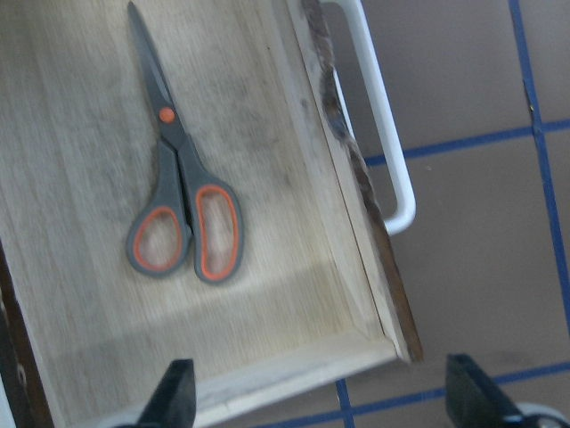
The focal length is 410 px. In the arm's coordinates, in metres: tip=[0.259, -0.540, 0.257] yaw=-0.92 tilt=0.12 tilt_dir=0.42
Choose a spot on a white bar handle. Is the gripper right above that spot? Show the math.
White bar handle: at (404, 214)
Going straight down, the gripper lands at: (300, 297)
Error right in the image ≈ 0.069 m
Error up in the image ≈ 0.058 m
Image right, in the arm's axes = (cos(yaw), sin(yaw)) = (cos(-0.92), sin(-0.92)) = (0.606, -0.796)
Image up, in the arm's axes = (-sin(yaw), cos(yaw)) = (0.796, 0.606)
Move = error right × image right + error up × image up = 0.069 × (0.606, -0.796) + 0.058 × (0.796, 0.606) = (0.088, -0.020) m
Target = tip + move = (0.259, -0.540) + (0.088, -0.020) = (0.347, -0.560) m
Distance to move = √(0.088² + (-0.020)²) = 0.090 m
Lined up (within 0.02 m)? 0.090 ≥ 0.02, so no
